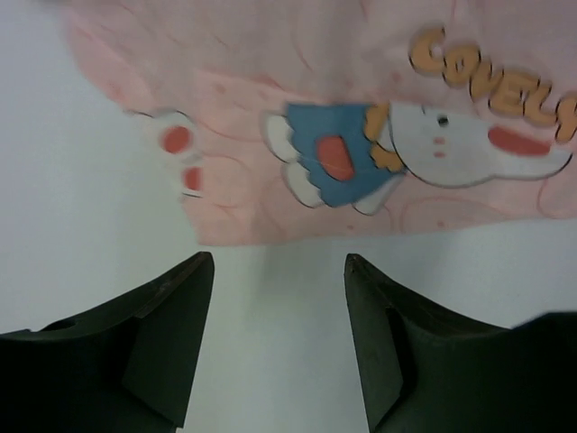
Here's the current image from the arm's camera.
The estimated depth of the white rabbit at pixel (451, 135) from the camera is 18 centimetres.
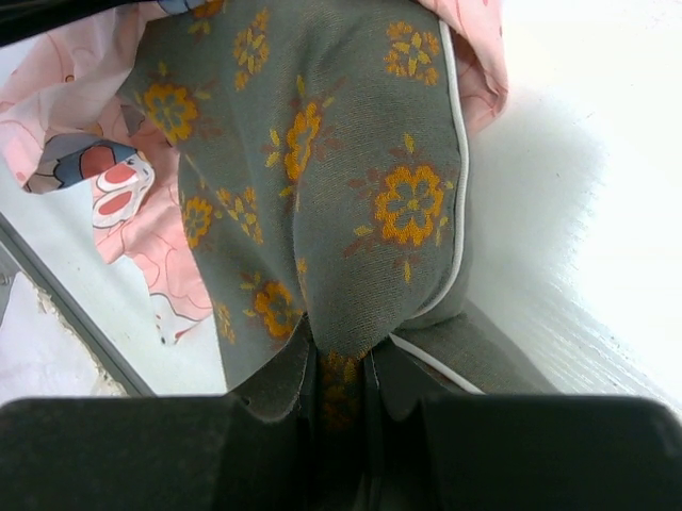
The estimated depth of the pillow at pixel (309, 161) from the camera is 13 centimetres.
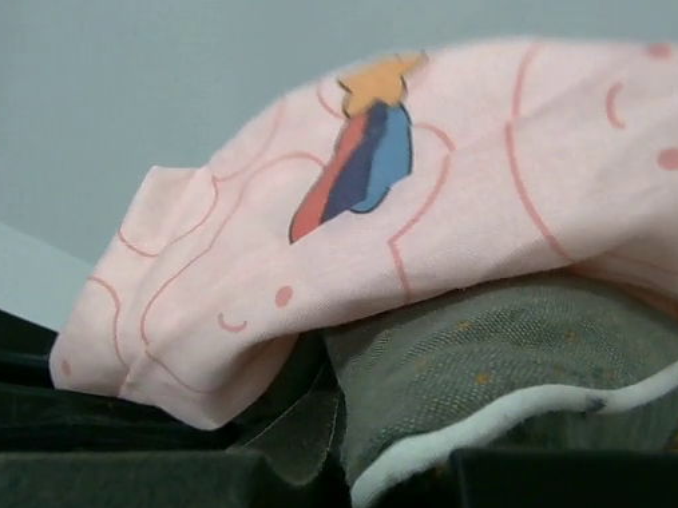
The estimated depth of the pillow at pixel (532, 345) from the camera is 9 centimetres.
